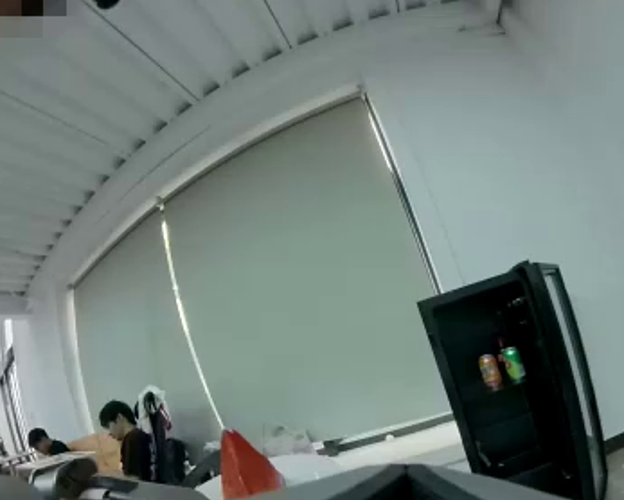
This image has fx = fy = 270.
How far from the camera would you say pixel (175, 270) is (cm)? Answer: 207.1 centimetres.
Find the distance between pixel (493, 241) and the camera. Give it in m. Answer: 1.068 metres.
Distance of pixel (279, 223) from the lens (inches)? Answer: 69.2 inches.
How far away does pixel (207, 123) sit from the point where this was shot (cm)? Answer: 196.7 centimetres.
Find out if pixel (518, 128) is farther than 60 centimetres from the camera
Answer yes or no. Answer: Yes.
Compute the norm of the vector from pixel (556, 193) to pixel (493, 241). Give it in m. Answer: 0.434 metres.
